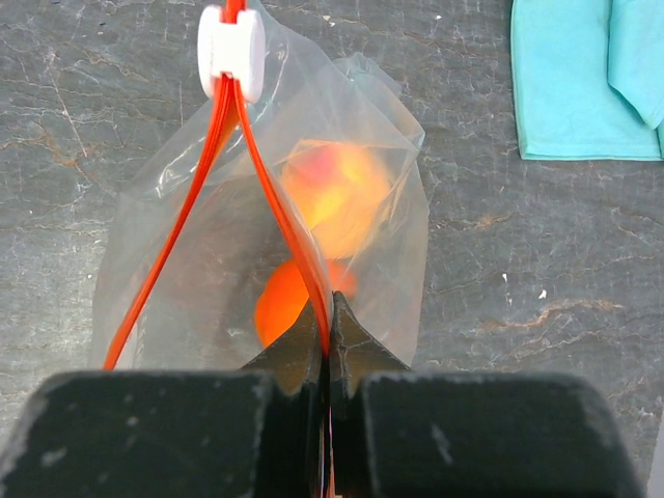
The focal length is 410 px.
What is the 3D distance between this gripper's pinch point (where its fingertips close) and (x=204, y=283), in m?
0.20

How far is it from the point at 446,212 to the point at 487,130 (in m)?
0.09

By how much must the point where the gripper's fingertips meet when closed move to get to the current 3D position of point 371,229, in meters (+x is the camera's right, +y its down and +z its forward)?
(0.038, -0.035, 0.218)

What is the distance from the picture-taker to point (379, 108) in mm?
366

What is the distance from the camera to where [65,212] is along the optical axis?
30.4 centimetres

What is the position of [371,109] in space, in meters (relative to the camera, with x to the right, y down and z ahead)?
(0.036, -0.127, 0.365)

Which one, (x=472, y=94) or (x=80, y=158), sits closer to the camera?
(x=80, y=158)

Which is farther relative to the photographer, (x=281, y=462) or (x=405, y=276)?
(x=405, y=276)

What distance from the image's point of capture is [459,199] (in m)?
0.38

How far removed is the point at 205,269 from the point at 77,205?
107 millimetres

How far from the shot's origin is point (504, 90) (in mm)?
398

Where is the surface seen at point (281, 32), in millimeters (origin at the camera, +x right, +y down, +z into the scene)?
(-43, -188, 347)

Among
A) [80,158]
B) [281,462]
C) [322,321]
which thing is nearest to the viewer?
[281,462]

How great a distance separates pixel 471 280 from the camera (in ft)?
1.26

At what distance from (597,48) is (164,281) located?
1.589 feet

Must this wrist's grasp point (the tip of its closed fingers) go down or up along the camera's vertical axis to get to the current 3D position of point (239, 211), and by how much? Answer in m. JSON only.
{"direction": "up", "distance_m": 0.049}

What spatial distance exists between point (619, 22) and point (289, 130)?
36.4cm

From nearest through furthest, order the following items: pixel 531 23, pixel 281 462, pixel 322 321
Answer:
pixel 281 462, pixel 322 321, pixel 531 23

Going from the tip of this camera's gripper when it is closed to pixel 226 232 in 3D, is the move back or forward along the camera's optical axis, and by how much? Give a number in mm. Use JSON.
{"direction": "forward", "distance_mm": 182}

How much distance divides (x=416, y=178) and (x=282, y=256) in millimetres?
142

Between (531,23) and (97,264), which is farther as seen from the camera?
(531,23)

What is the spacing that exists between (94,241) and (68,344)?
80mm

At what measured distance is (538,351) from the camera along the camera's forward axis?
400mm

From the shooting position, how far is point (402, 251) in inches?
14.54

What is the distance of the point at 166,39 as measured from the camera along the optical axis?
0.32 metres

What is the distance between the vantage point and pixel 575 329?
1.347ft

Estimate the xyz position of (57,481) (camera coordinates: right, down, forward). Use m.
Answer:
(-0.020, 0.017, 0.029)
